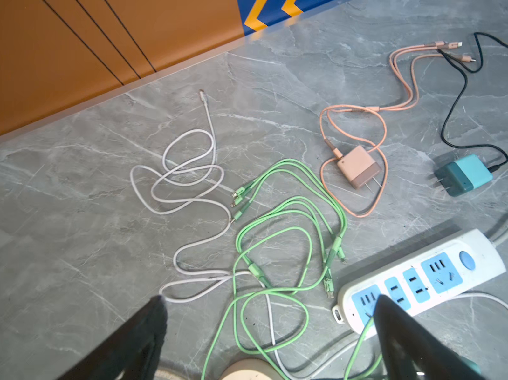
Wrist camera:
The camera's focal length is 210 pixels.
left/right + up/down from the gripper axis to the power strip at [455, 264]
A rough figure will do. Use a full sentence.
To line the gripper up with the power strip at [455, 264] in its own frame, it should move 214 millimeters right and 101 millimeters down.
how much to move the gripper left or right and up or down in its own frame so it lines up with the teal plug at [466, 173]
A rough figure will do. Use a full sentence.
The alignment correction needed for the teal plug at [466, 173] in the gripper frame is 255 millimeters right and 25 millimeters down.
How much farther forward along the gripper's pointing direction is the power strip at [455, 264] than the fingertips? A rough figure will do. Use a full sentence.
The forward offset of the power strip at [455, 264] from the gripper's fingertips along the gripper's axis is 121 millimeters.
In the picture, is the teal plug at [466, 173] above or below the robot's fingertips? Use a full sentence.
The teal plug at [466, 173] appears above the robot's fingertips in the picture.
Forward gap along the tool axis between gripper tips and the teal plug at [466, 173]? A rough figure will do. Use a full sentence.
The gripper's remaining advance to be level with the teal plug at [466, 173] is 195 millimeters.
